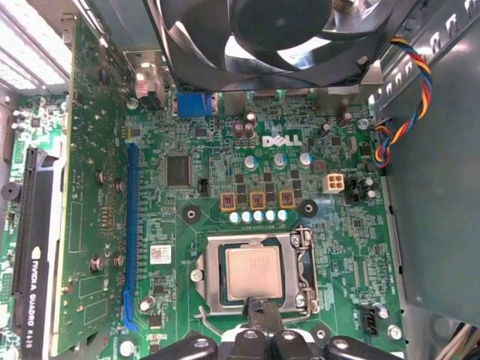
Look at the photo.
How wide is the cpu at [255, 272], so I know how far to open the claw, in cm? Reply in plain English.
The cpu at [255, 272] has a width of 3.2 cm.
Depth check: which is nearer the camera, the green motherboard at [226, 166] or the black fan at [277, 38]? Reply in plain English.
Measured from the camera, the closer of the green motherboard at [226, 166] and the black fan at [277, 38] is the black fan.
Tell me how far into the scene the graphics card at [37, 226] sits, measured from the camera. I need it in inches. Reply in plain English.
The camera is separated from the graphics card at [37, 226] by 4.6 in.
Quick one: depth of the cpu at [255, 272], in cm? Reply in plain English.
In camera coordinates, the cpu at [255, 272] has a depth of 17.6 cm.
